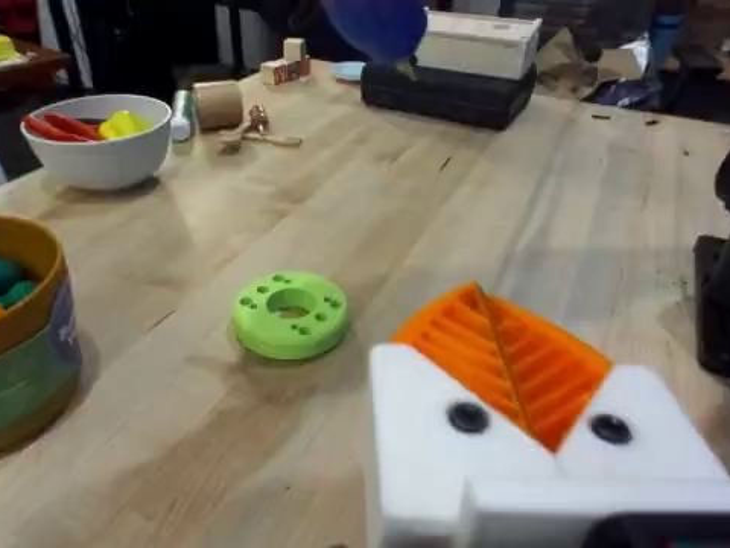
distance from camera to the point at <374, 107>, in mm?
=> roughly 857 mm
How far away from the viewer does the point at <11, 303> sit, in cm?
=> roughly 33.1 cm
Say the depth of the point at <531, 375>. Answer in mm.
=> roughly 140 mm
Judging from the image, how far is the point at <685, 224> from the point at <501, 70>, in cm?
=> roughly 33.7 cm
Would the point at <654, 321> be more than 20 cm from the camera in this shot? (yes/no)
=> yes
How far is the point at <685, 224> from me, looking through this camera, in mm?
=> roughly 589 mm
